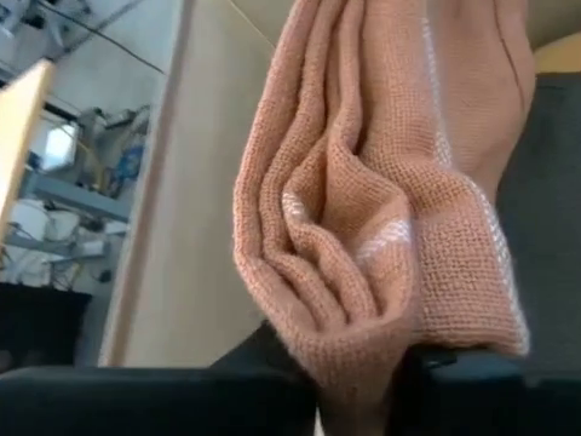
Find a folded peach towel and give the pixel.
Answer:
[366,182]

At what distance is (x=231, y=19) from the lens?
0.829ft

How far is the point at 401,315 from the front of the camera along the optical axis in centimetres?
6.4

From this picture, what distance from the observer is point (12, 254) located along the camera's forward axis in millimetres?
2587

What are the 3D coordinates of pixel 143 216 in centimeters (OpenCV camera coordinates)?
(-7.4, -0.1, 20.0)

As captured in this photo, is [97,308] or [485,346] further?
[97,308]

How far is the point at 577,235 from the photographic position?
7.04 inches

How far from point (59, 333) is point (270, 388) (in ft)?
7.466

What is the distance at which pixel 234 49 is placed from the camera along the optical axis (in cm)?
25.1

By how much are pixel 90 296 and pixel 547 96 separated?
2.264 meters

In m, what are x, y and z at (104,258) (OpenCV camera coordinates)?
(-0.986, 0.216, 2.122)

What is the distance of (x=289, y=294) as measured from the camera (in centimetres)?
7.2

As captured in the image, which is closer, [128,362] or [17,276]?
[128,362]

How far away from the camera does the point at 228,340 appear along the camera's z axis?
0.216 metres

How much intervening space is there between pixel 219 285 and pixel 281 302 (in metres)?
0.154

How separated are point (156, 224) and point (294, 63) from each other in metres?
0.133

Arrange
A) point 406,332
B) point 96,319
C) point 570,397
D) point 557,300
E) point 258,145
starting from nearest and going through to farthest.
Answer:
point 570,397 → point 406,332 → point 258,145 → point 557,300 → point 96,319

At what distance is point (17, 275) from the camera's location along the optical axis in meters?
2.490
